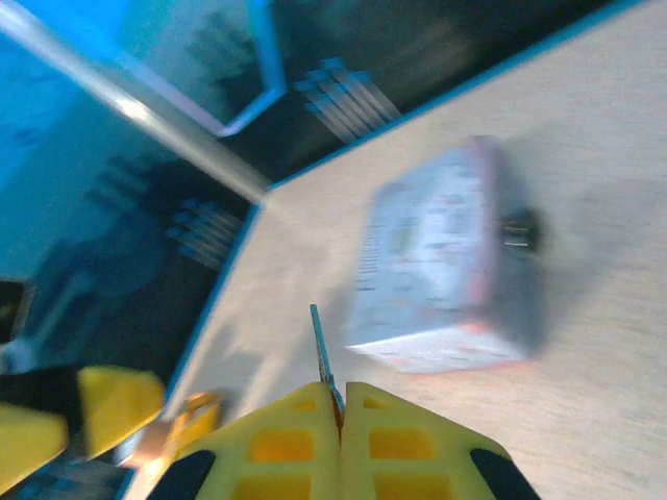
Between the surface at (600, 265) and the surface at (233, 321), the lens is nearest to the surface at (600, 265).
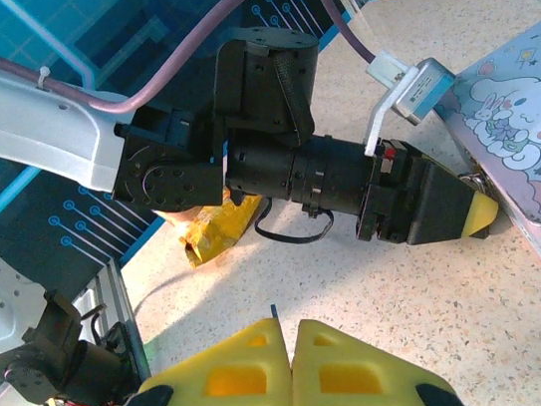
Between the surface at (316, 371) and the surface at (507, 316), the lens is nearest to the surface at (316, 371).
